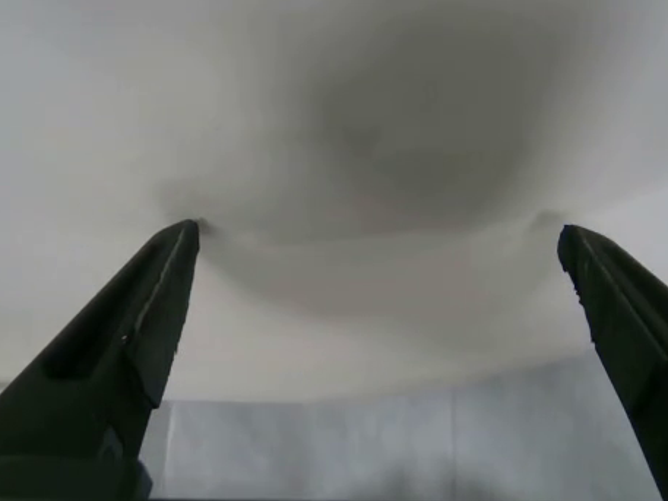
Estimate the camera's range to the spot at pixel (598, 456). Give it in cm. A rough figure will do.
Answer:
It's roughly 59 centimetres from the lens.
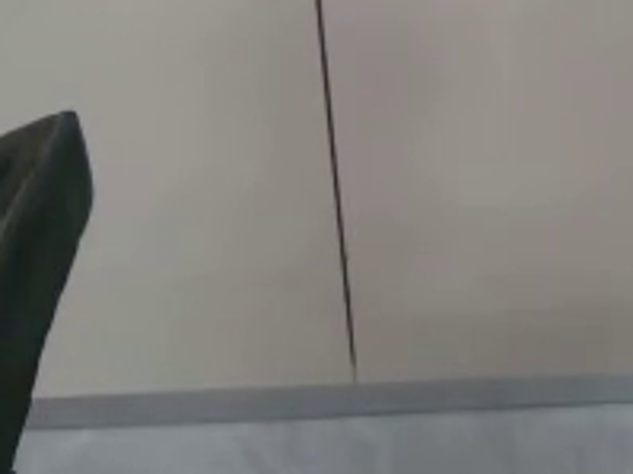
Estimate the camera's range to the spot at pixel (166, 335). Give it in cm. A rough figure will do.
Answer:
It's roughly 79 centimetres from the lens.
